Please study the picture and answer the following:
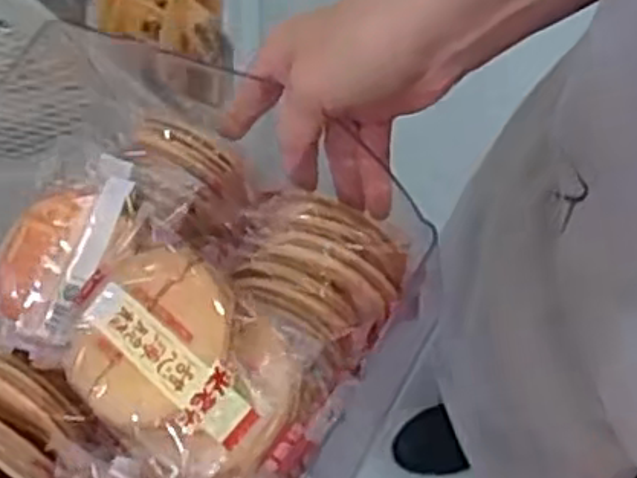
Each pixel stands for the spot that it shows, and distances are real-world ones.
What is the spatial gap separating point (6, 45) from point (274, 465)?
1.266ft

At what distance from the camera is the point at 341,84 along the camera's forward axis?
15.38 inches

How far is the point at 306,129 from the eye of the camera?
0.41 metres

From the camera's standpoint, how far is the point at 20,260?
0.47 metres

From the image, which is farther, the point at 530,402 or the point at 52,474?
the point at 530,402

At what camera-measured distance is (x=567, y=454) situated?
48.3 centimetres

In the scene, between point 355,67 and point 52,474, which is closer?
point 355,67

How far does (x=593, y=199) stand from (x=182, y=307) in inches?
7.24

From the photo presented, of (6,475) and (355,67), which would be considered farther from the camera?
(6,475)

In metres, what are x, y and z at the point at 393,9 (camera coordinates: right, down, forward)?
(0.031, -0.095, 0.378)

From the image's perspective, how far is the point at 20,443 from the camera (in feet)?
1.47

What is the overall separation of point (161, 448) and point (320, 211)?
0.450 feet

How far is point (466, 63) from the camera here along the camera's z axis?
0.40 metres

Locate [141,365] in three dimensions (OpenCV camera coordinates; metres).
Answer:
(-0.078, 0.056, 0.408)

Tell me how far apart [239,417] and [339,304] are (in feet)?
0.26

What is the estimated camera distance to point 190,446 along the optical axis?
15.64 inches

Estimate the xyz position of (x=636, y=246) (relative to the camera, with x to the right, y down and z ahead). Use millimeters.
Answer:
(111, 3, 321)

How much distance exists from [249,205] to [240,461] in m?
0.14

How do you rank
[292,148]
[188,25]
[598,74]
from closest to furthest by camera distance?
[598,74], [292,148], [188,25]

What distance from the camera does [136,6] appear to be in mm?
750

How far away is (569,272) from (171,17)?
48.1 cm

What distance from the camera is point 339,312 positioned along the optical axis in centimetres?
44.2

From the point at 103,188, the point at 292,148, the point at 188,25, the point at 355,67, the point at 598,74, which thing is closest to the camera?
the point at 598,74
